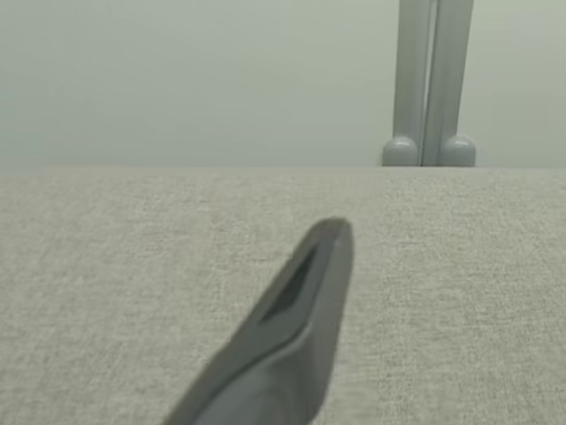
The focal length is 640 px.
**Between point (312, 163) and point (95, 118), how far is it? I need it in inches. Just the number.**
8.6

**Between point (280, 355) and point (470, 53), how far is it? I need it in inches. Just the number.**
24.5

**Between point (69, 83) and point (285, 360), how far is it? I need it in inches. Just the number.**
25.4

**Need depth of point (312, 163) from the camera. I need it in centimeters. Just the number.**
71.5

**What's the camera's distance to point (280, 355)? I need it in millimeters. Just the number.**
79

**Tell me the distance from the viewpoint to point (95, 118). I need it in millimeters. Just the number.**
694

